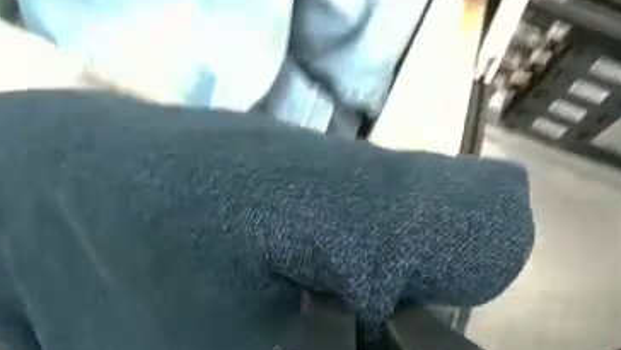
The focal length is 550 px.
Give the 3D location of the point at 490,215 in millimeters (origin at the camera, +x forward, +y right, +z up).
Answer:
(93, 30, -7)

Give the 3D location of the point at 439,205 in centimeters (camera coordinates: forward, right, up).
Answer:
(9.4, 2.2, -0.5)

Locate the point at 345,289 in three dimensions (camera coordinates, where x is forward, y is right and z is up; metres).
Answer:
(0.091, 0.006, -0.019)

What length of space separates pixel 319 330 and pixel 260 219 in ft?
0.085

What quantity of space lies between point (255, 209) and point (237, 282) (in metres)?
0.015

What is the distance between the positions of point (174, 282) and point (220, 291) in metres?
0.013

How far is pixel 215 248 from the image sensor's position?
10.7cm

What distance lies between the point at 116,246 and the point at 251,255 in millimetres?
40

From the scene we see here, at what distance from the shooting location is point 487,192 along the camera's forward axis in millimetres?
97

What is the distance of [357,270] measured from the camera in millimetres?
91

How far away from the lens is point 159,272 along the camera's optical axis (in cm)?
11.7

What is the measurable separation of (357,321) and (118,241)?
6.3 cm

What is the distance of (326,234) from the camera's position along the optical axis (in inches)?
3.69

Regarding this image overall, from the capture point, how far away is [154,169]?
4.60 inches

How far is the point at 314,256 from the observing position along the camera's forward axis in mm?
94

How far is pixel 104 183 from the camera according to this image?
12.5 centimetres

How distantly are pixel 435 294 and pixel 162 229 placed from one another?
0.058 metres

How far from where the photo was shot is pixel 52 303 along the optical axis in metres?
0.143
